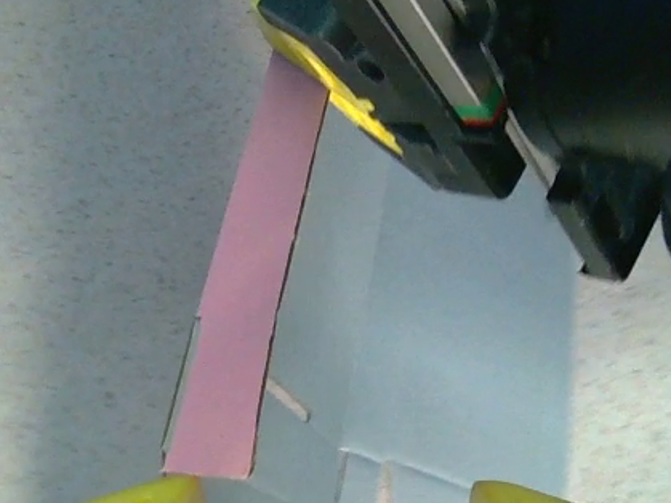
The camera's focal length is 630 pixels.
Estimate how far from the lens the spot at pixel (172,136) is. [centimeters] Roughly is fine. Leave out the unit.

47

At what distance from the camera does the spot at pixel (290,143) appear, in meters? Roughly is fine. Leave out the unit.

0.15

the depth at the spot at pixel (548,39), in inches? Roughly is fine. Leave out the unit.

4

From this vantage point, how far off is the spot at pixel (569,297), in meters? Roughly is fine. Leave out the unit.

0.43

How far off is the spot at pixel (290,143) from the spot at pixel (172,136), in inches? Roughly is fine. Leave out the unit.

13

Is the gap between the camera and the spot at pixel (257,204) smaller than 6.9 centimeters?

No

